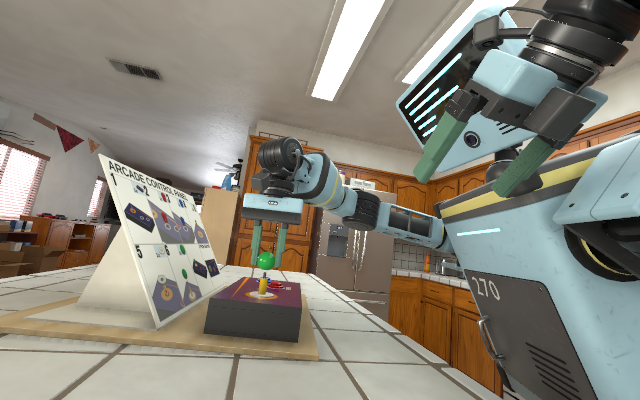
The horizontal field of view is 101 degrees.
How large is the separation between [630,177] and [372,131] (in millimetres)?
3003

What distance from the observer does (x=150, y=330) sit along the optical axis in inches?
16.18

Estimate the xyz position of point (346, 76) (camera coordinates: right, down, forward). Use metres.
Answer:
(0.214, -0.998, 2.162)

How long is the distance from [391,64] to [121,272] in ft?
6.93

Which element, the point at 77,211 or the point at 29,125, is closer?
the point at 29,125

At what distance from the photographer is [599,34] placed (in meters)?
0.20

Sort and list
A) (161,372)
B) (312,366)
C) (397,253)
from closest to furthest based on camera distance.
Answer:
(161,372), (312,366), (397,253)

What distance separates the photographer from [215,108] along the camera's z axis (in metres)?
3.07

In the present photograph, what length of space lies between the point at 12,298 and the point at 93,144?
735.7 centimetres

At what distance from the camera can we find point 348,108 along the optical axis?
2717 millimetres

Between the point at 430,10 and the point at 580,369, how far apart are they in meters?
1.78

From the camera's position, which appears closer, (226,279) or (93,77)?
(226,279)

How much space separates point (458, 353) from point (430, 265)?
1.51 metres

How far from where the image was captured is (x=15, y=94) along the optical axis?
144.33 inches

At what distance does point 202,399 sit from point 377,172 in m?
3.33

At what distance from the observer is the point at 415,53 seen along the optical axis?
186.7cm

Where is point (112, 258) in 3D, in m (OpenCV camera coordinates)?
(-0.385, 0.109, 0.497)

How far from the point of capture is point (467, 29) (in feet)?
1.48

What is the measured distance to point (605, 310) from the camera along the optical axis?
354 mm

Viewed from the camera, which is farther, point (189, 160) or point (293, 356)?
point (189, 160)

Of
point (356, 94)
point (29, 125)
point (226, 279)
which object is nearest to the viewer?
point (226, 279)

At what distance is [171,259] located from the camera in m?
0.54

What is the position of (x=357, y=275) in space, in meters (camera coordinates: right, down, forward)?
(0.372, 0.749, 2.654)
